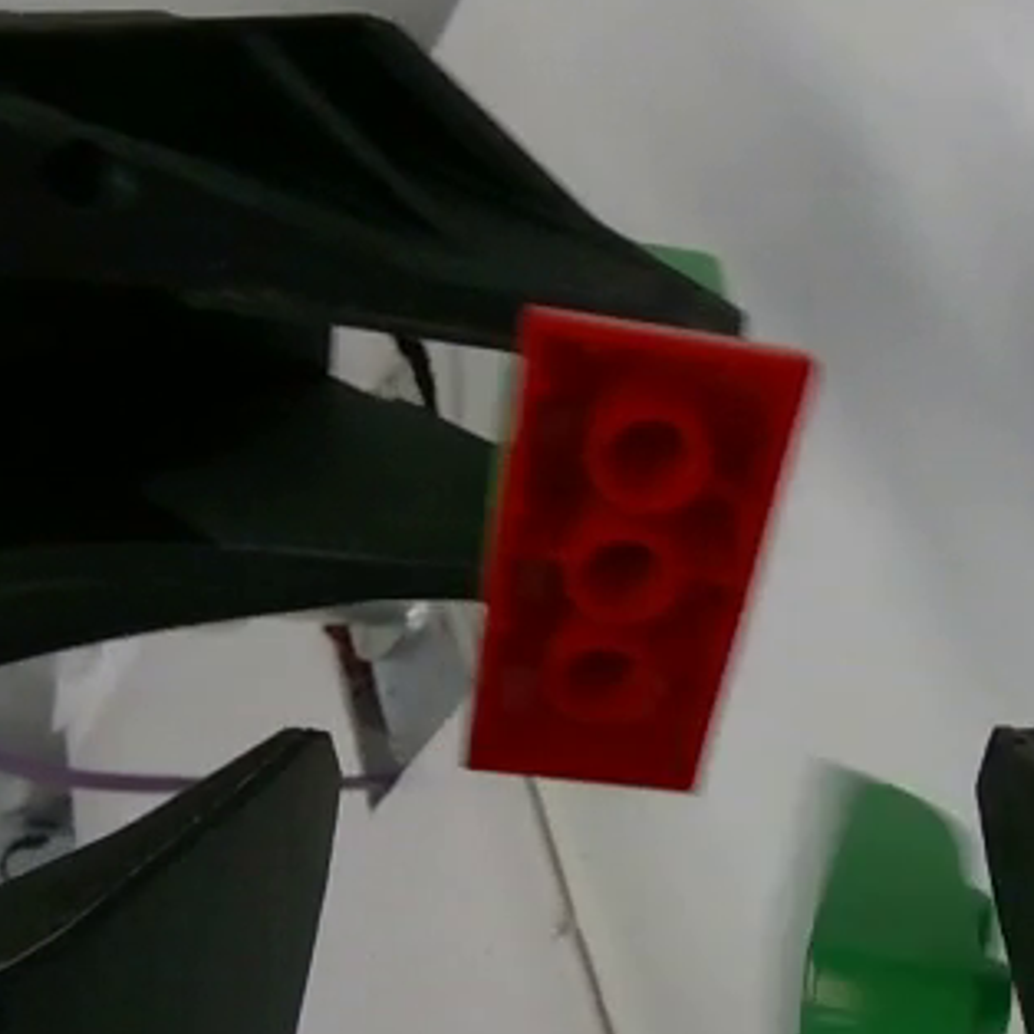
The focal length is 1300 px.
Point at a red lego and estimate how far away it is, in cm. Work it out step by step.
Position in the image: (650, 436)
Endpoints: (494, 536), (751, 574)
Size in the image = sqrt((751 - 494)^2 + (574 - 536)^2) = 260 px
Physical size: about 3.0 cm
Depth = focal length * physical size / size in the image = 1300 * 3.0 / 260 = 15.0 cm
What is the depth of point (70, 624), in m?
0.176
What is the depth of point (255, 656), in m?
0.815
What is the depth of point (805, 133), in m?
0.469
